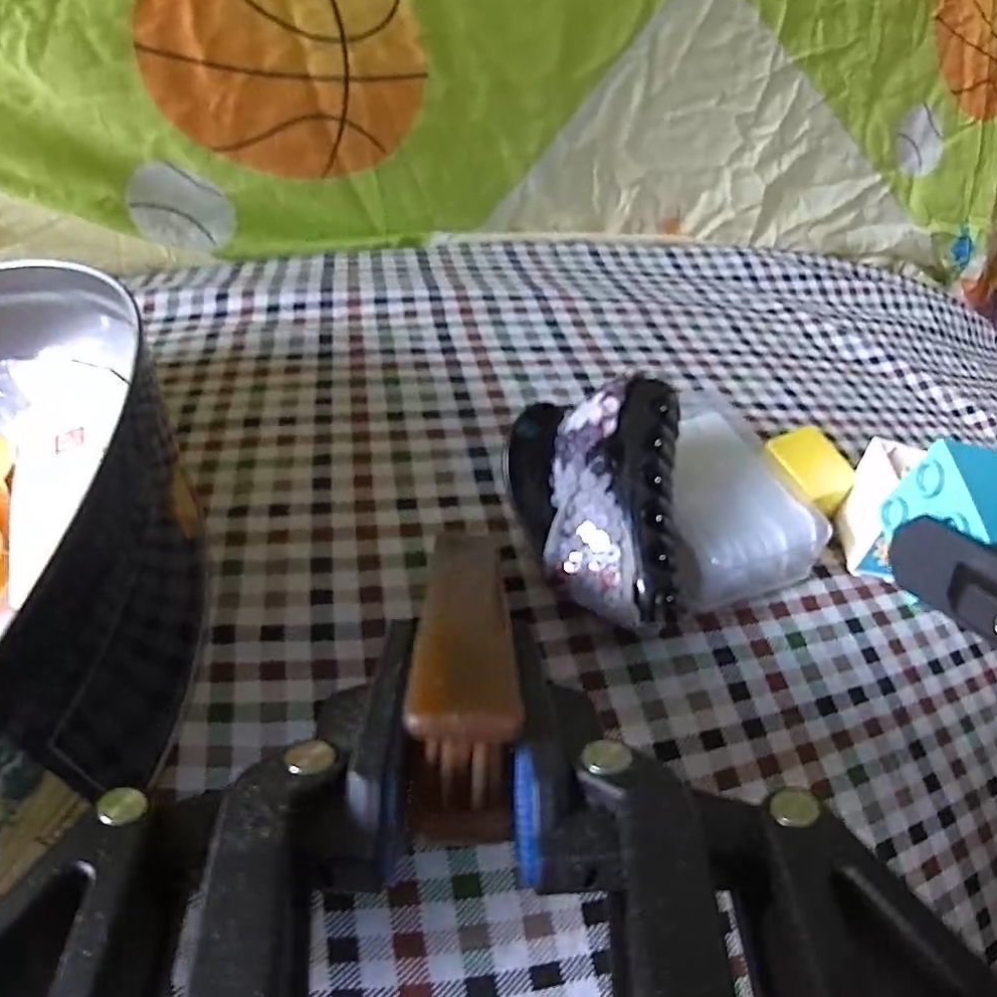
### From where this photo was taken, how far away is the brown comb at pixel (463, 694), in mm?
It's roughly 91mm from the lens.

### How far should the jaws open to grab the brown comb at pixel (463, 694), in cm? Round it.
About 2cm across.

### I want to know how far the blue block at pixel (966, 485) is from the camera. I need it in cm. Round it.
The depth is 11cm.

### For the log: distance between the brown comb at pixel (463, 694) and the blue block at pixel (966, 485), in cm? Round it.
About 12cm, straight-line.

